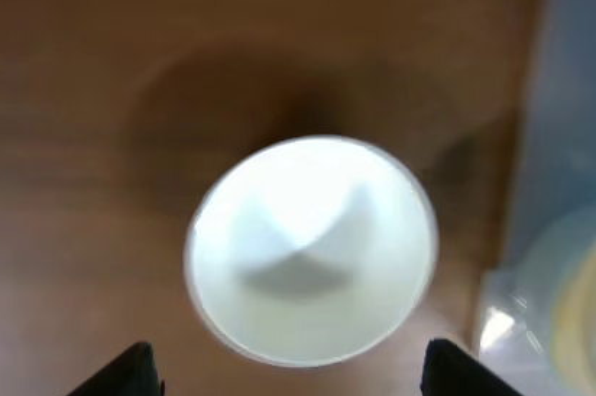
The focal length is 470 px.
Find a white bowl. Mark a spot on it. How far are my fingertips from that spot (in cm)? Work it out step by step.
Where the fingertips would meet: pixel (292, 365), depth ≈ 9.5 cm
White bowl: pixel (310, 252), depth ≈ 27.1 cm
Ahead = object depth − fingertip depth = 27.1 − 9.5 = 17.6 cm
Right of the fingertips ≈ 0.8 cm
Down from the fingertips ≈ -0.3 cm
Distance = √(ahead² + right² + down²) = √(17.6² + 0.8² + (-0.3)²) = 17.6 cm
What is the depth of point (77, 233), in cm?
25.3
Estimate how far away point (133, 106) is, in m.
0.24
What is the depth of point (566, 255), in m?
0.30
